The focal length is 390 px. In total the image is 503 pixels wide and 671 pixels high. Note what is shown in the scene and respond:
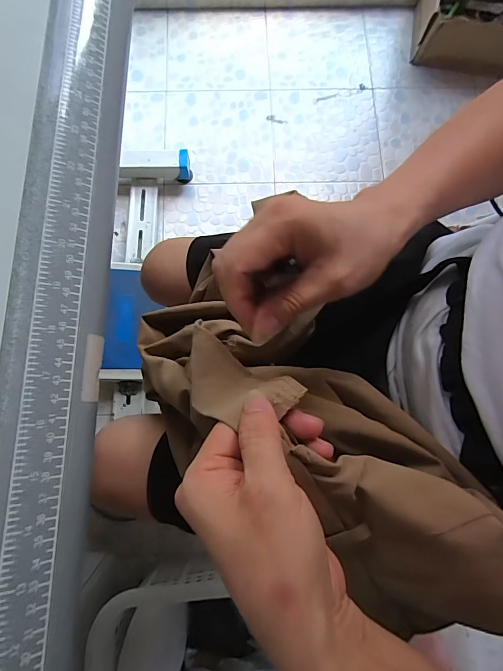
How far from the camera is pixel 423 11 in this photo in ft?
3.653

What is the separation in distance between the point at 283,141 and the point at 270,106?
0.117 m

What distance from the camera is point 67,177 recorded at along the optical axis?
8.76 inches

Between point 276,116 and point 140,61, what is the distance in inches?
16.54

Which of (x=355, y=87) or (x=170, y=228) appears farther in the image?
(x=355, y=87)

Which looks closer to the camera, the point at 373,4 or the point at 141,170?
the point at 141,170

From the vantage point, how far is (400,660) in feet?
0.672

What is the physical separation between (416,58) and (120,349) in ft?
3.729

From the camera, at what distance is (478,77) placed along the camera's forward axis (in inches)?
42.89

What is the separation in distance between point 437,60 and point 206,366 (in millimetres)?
1237

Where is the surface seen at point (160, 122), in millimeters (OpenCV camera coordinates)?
(-255, -593, 1025)

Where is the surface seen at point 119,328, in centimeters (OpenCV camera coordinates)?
(-29.1, -1.7, 82.9)

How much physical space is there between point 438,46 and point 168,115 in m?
0.748

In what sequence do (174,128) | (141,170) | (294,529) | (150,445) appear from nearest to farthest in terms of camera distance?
(294,529) → (150,445) → (141,170) → (174,128)

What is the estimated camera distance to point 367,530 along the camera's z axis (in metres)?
0.263

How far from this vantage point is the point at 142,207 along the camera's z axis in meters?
0.947

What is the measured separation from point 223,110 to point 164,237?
1.336 ft

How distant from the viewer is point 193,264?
481 mm

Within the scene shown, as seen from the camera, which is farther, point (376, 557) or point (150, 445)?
point (150, 445)

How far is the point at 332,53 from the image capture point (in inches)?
42.89

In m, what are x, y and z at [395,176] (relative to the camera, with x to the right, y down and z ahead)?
(0.108, -0.121, 0.292)

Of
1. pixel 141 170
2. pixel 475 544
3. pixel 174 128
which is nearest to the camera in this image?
pixel 475 544

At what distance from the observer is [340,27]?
110.9 cm
